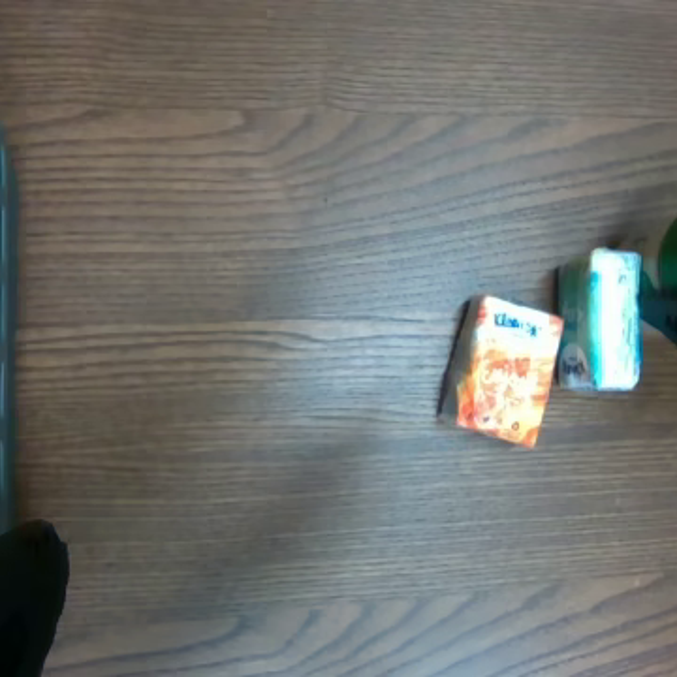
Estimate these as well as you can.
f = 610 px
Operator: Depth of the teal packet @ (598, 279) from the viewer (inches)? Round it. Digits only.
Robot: 13
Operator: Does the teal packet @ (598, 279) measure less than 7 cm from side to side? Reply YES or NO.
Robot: YES.
